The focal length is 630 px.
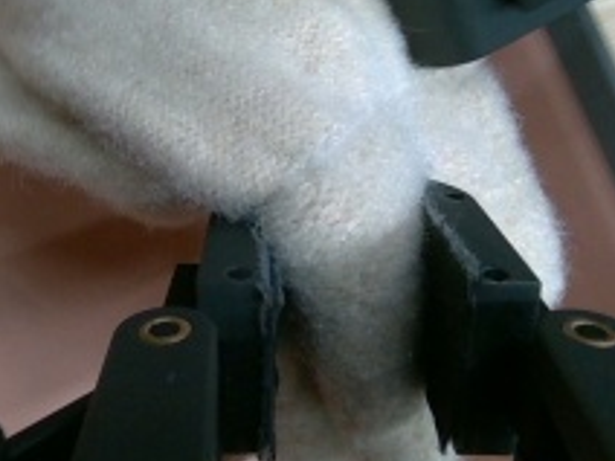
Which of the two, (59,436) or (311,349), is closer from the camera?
(59,436)

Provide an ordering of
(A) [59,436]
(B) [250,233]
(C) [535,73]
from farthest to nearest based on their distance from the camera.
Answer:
(C) [535,73] > (B) [250,233] > (A) [59,436]

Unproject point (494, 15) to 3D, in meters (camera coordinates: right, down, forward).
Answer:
(0.027, -0.031, 0.089)

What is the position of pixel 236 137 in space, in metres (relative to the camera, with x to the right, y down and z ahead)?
(-0.009, -0.012, 0.081)

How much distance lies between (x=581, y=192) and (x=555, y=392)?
0.376 ft

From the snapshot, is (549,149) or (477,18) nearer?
(477,18)

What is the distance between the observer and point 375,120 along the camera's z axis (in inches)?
3.45

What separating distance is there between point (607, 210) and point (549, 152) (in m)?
0.021

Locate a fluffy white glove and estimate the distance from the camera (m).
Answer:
(250, 105), 0.081 m

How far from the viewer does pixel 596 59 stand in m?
0.152

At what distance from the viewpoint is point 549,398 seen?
67mm

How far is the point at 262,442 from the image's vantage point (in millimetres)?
79

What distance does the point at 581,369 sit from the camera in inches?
2.57

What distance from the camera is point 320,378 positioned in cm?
9.4

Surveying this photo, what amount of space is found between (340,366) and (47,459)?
0.132ft

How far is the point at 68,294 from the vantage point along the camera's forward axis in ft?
0.551

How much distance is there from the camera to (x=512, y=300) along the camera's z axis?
0.074 meters
